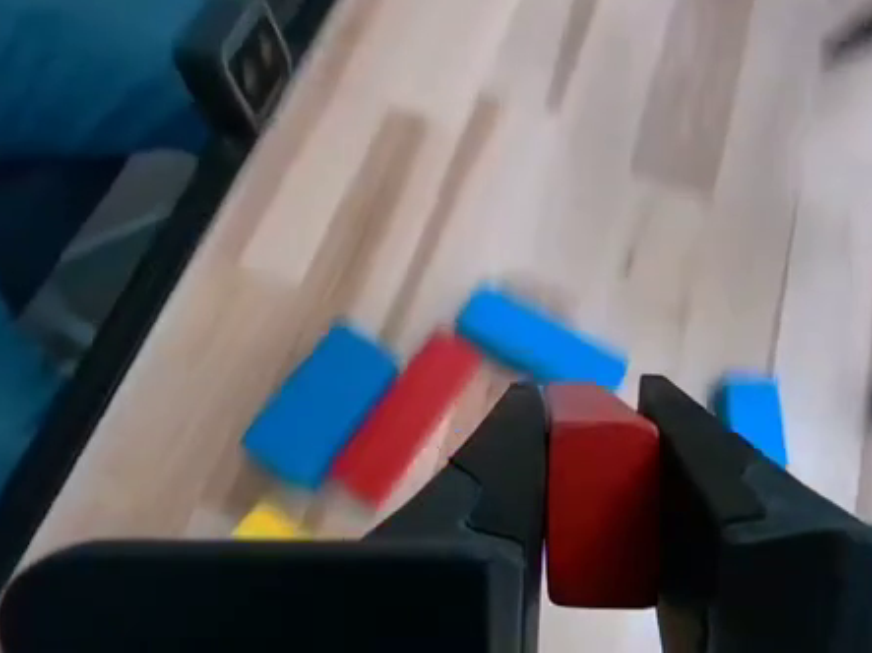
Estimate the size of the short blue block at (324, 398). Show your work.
Real size ~ 6.1 cm
Endpoints: (273, 471), (367, 338)
Size in pixels = sqrt((367 - 273)**2 + (471 - 338)**2) = 163 px
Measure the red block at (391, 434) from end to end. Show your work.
Real size ~ 7.5 cm
Endpoints: (351, 492), (458, 339)
Size in pixels = sqrt((458 - 351)**2 + (492 - 339)**2) = 187 px
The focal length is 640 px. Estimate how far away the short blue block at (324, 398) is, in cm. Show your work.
Distance from the camera = focal length * real size / size in pixels = 640 * 6.1 / 163 = 24.0 cm
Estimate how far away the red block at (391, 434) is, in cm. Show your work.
Distance from the camera = focal length * real size / size in pixels = 640 * 7.5 / 187 = 25.7 cm
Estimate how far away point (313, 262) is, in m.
0.301
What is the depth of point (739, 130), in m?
0.346
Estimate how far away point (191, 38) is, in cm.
28.1
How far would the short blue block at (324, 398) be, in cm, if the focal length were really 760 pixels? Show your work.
Distance from the camera = focal length * real size / size in pixels = 760 * 6.1 / 163 = 28.4 cm
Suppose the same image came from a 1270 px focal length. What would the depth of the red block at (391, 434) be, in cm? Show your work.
Distance from the camera = focal length * real size / size in pixels = 1270 * 7.5 / 187 = 50.9 cm
